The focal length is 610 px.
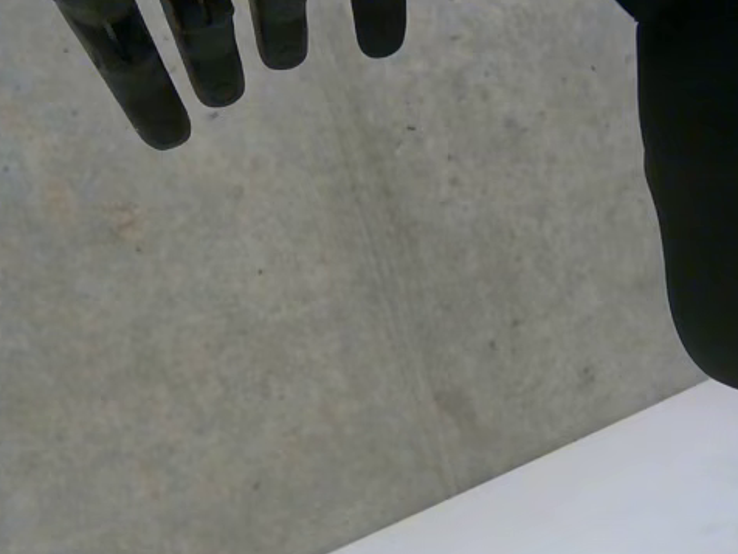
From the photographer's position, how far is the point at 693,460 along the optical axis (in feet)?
2.082

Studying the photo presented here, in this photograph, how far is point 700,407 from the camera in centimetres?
74.1

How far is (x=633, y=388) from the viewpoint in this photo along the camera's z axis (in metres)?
0.779

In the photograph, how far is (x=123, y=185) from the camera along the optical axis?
62.6 centimetres

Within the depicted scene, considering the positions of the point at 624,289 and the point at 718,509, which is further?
the point at 624,289

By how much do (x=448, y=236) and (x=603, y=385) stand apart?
0.285m

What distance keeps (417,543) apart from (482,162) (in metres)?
0.437

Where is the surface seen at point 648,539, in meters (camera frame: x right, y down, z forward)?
(0.252, 0.236, 0.531)

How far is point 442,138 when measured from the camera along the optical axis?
28.17 inches

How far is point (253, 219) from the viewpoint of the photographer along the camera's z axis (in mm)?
659

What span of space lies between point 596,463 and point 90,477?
541 millimetres

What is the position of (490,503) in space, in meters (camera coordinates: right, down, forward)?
(0.135, 0.250, 0.663)

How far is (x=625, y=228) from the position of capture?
77.8cm

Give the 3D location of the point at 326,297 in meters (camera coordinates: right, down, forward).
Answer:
(-0.046, 0.022, 0.679)

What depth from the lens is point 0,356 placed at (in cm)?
59.7

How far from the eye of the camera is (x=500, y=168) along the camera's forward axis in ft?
2.408

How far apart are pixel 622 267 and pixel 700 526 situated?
346 millimetres

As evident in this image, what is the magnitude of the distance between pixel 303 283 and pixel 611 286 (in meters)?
0.398

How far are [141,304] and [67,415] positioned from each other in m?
0.128

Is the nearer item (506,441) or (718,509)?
(718,509)
